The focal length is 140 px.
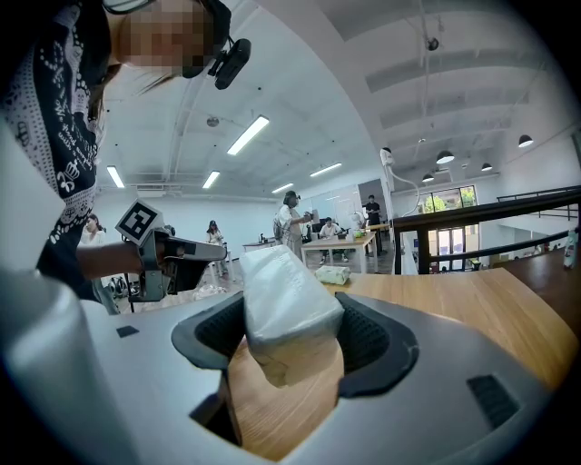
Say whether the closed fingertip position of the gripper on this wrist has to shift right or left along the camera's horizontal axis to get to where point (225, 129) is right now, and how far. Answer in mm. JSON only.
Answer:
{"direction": "left", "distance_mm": 1560}

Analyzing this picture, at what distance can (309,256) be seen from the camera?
13.753 ft

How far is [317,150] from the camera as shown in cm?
448.0

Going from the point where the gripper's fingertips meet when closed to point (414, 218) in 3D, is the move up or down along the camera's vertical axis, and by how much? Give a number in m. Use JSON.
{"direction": "up", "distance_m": 0.106}

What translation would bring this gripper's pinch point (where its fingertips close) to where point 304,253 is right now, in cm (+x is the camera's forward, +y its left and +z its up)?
(198.5, -21.7, -33.5)

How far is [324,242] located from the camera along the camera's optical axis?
2.06m

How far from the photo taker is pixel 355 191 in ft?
15.45

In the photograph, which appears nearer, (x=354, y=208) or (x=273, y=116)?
(x=273, y=116)

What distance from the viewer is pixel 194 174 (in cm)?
408.9

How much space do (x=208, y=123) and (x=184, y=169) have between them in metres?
3.25

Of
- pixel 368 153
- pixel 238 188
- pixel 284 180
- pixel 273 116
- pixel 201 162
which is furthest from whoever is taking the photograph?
pixel 284 180

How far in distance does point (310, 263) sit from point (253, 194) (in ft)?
13.40

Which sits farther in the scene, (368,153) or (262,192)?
(262,192)

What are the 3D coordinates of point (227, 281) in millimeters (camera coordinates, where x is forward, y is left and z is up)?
(3065, 1549, -1302)

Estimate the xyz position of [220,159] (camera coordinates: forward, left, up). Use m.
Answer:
(3.926, 2.303, 2.256)

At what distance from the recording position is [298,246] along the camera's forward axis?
2243 millimetres

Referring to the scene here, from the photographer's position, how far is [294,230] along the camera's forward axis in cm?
218.2

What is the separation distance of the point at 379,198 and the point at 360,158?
1.66 meters

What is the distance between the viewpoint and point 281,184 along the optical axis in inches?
255.75

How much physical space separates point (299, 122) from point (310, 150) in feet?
5.00

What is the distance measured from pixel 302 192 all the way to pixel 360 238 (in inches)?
179.93

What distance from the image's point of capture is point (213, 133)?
8.919ft

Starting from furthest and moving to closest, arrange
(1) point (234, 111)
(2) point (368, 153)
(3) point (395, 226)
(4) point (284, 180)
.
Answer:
(4) point (284, 180) > (2) point (368, 153) > (1) point (234, 111) > (3) point (395, 226)

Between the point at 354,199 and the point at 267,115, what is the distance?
12.760 ft

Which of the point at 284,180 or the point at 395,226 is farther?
the point at 284,180

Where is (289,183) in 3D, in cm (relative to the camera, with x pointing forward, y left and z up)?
(592.1, 8.0, 197.9)

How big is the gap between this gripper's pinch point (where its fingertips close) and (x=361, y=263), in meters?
1.70
